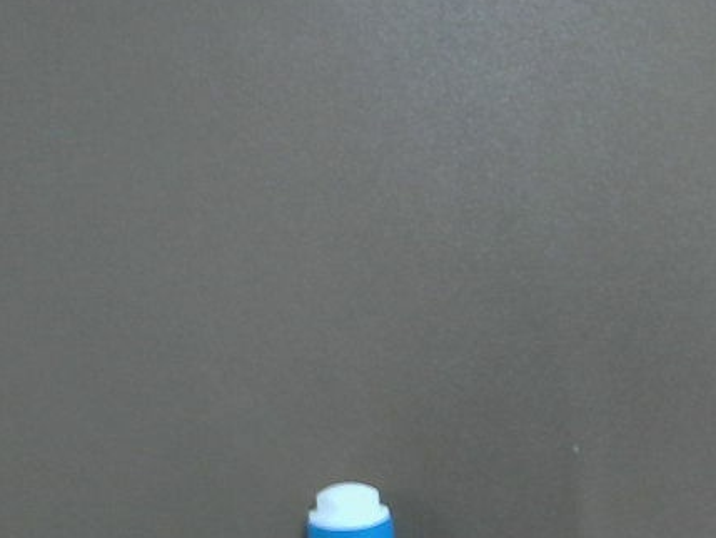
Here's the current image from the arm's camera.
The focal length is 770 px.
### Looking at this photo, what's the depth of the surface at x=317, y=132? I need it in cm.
About 15.5 centimeters.

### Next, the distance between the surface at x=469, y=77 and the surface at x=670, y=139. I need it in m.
The distance is about 0.042 meters.

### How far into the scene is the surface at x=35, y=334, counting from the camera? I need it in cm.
15.0 centimeters or so.

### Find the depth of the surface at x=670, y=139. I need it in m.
The camera is 0.156 meters from the surface at x=670, y=139.

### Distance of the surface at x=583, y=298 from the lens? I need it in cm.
Roughly 15.4 centimeters from the viewpoint.

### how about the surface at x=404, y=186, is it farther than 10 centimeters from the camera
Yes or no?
Yes.

